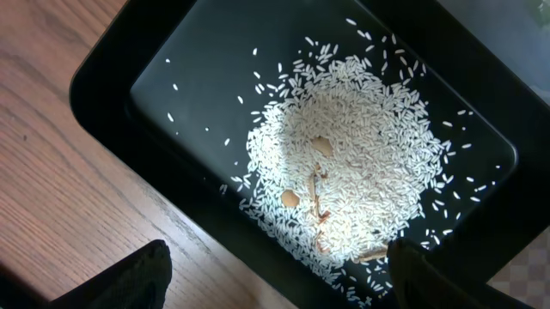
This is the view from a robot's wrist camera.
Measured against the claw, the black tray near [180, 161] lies left.
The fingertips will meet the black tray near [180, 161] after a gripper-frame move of 71 mm to the left, 23 mm down and 113 mm forward.
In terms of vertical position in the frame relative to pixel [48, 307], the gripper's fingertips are further up.
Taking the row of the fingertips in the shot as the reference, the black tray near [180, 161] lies above it.
